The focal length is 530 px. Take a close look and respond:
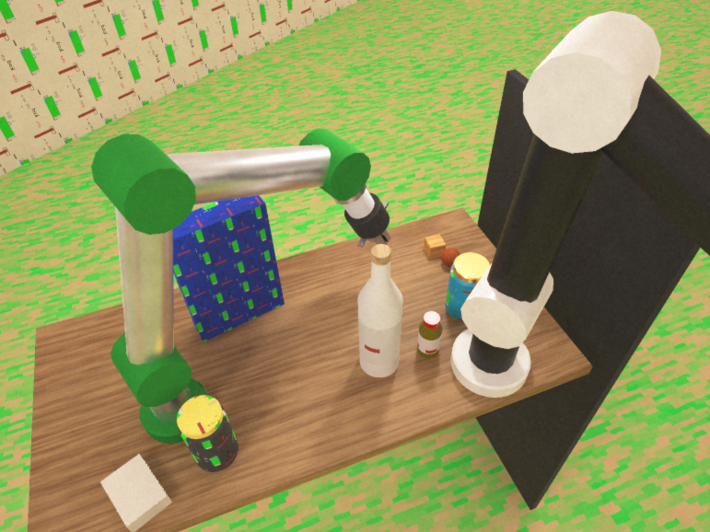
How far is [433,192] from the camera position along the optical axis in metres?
2.67

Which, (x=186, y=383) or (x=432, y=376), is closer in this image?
(x=186, y=383)

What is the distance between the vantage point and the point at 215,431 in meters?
0.81

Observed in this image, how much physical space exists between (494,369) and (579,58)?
1.915 ft

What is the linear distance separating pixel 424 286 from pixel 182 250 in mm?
519

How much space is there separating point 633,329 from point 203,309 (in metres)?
0.80

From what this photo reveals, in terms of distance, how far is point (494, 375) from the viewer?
961 mm

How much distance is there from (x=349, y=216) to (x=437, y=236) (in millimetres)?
287

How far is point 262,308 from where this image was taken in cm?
110.4

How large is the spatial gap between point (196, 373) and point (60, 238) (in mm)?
1870

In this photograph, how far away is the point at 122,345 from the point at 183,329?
27.0 cm

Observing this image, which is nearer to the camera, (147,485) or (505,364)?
(147,485)

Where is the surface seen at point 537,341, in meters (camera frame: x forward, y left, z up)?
(1.052, -0.361, -0.150)

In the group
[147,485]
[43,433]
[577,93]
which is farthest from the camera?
[43,433]

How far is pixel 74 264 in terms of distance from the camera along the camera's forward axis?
2.38 metres

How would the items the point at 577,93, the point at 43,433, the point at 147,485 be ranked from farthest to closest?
the point at 43,433 → the point at 147,485 → the point at 577,93

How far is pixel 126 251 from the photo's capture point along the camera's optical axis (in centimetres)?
68.1

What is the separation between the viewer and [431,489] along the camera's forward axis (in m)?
1.67

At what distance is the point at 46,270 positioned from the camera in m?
2.36

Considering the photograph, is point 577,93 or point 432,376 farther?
point 432,376

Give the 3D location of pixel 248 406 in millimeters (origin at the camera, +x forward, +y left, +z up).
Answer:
(969, 196, -257)

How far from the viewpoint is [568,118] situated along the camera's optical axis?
565 millimetres

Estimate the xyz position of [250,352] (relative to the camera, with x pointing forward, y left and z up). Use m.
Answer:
(1.051, 0.207, -0.171)
